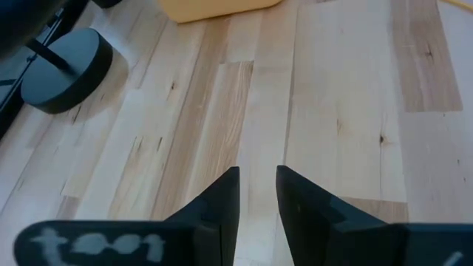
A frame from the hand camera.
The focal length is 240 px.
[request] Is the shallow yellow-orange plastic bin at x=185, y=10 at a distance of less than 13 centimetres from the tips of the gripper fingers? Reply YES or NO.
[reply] NO
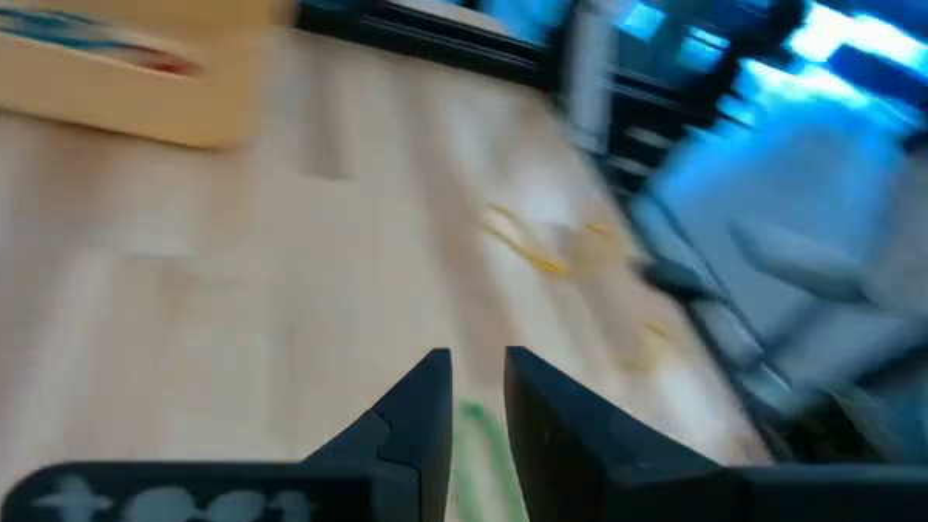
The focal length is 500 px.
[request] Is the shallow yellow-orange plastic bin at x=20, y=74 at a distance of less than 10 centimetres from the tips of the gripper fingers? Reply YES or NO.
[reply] NO
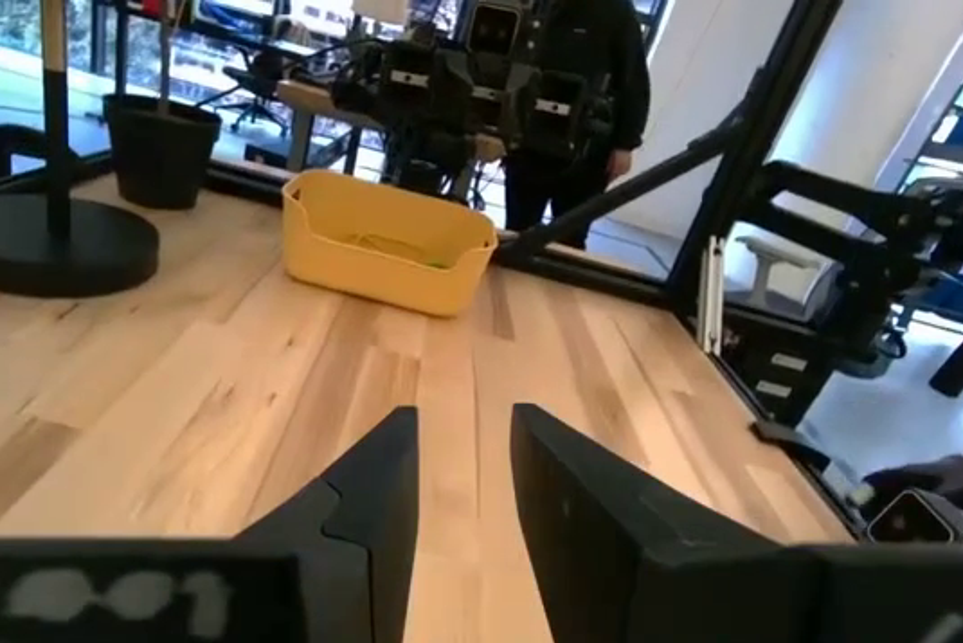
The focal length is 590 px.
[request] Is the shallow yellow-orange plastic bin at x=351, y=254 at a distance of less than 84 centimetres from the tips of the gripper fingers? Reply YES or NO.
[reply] YES
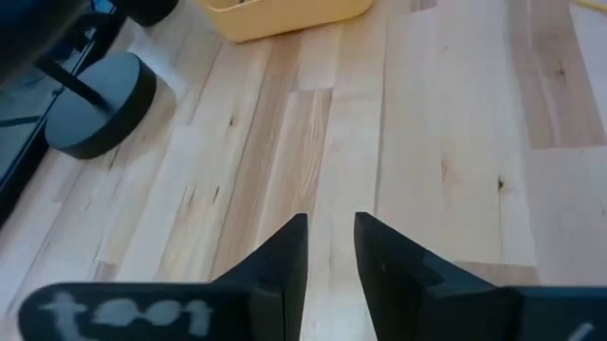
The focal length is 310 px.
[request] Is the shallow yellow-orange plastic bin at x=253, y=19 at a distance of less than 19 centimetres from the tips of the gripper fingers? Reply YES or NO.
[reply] NO
